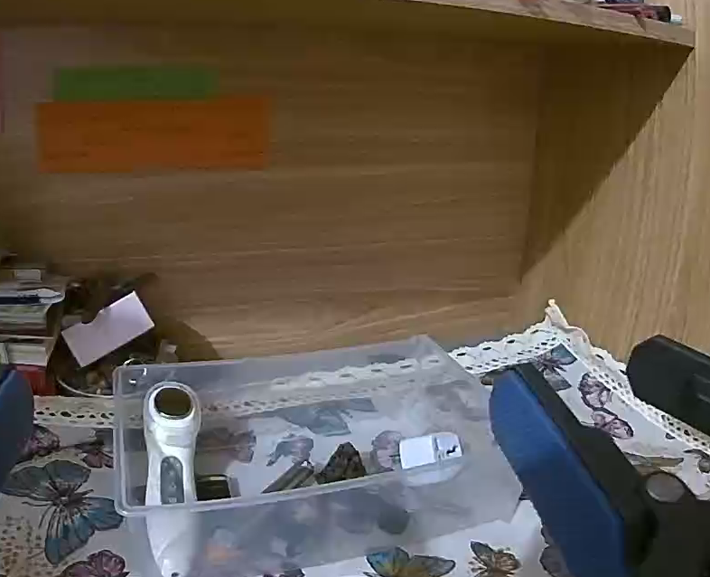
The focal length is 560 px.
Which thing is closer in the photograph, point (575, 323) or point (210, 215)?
point (210, 215)

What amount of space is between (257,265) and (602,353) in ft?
1.167

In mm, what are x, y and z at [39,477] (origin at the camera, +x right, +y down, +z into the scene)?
(-216, 143, 335)

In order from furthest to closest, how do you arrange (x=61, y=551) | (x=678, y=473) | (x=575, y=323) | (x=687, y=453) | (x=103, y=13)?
(x=575, y=323) > (x=687, y=453) > (x=678, y=473) > (x=103, y=13) > (x=61, y=551)

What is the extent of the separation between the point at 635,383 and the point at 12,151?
18.35 inches

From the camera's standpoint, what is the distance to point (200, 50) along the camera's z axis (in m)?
0.429

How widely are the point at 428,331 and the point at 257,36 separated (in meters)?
0.370

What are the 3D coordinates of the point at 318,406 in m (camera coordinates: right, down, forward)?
(-0.030, 0.105, 0.487)

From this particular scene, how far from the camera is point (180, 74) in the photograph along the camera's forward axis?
1.412 ft

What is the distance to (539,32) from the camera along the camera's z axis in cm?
39.5

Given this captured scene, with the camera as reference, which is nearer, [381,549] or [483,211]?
[381,549]

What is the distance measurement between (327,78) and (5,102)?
0.290 meters

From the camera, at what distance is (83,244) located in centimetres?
44.9

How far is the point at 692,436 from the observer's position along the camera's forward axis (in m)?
0.430

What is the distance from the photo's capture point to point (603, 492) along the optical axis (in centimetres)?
7.7

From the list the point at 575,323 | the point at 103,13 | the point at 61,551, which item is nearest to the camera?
the point at 61,551

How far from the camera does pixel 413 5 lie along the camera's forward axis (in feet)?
0.962

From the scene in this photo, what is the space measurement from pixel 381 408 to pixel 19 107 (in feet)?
1.354

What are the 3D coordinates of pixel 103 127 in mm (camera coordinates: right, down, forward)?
(-211, -133, 421)

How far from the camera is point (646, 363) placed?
0.144m

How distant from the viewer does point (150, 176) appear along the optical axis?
0.453 metres

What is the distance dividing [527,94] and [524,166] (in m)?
0.082

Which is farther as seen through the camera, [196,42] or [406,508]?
[196,42]
